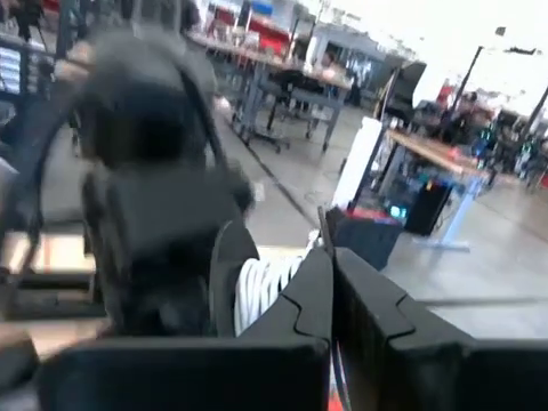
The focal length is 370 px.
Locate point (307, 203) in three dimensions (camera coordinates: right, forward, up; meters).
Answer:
(0.314, 3.375, 0.016)

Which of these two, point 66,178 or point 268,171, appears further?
point 268,171

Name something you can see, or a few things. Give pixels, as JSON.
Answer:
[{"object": "thin strand", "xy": [321, 232]}]

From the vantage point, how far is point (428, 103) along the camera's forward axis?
12.420 ft

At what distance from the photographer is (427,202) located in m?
3.326

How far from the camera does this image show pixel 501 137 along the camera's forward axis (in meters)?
3.290

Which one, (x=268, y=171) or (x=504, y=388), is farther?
(x=268, y=171)

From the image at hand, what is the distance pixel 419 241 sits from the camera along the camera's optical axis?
3303mm

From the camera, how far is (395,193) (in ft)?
11.531

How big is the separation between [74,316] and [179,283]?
1.222ft

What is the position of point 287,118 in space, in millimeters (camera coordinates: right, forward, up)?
(213, 5722, 1359)

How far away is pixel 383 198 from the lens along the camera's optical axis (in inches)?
137.85

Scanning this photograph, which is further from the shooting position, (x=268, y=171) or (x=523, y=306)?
(x=268, y=171)

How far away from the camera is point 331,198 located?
3675 mm

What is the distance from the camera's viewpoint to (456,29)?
4.329 meters

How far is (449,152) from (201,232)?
3529mm

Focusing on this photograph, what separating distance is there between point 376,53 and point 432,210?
2.511 m

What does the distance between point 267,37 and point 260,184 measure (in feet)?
8.477
